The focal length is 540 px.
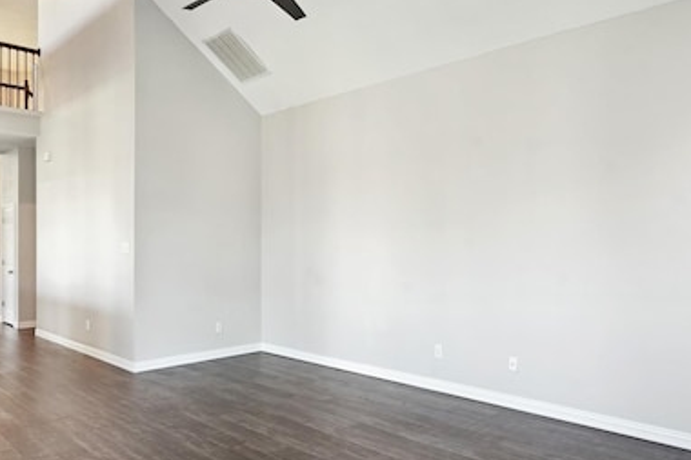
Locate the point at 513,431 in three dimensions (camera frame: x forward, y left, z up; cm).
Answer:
(409, -120, -148)

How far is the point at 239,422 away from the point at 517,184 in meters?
2.94

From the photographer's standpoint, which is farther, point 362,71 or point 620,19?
point 362,71

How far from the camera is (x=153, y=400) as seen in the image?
443 cm

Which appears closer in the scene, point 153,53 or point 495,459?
point 495,459

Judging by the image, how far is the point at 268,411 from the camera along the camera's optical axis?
431cm

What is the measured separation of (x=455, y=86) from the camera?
505 centimetres

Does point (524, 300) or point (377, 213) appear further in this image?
point (377, 213)

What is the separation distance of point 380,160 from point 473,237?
4.17 ft

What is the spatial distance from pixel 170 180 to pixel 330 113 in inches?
75.2

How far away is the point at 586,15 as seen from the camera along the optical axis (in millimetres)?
4283

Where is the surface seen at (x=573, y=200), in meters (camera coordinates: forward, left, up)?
(4.39, -1.70, 0.21)

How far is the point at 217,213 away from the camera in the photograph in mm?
6224

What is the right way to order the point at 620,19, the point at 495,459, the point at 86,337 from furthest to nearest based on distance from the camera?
the point at 86,337, the point at 620,19, the point at 495,459

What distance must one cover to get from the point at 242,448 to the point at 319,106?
12.7ft

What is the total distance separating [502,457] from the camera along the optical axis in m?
3.60

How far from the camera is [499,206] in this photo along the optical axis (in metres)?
4.78

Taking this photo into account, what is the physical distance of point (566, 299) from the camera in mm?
4409

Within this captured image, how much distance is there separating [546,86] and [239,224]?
3601 mm

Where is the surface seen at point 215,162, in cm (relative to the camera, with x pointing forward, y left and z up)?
(623, 155, 79)

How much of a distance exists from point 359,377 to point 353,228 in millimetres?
1552

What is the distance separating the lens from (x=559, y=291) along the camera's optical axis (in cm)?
444

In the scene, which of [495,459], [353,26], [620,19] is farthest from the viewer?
[353,26]
